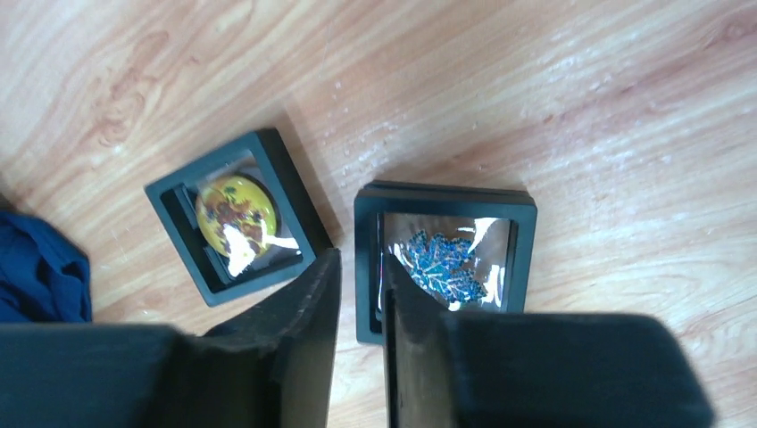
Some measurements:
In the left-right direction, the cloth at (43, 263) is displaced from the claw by 21.8 cm left.
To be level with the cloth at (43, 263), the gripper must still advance 5.4 cm.
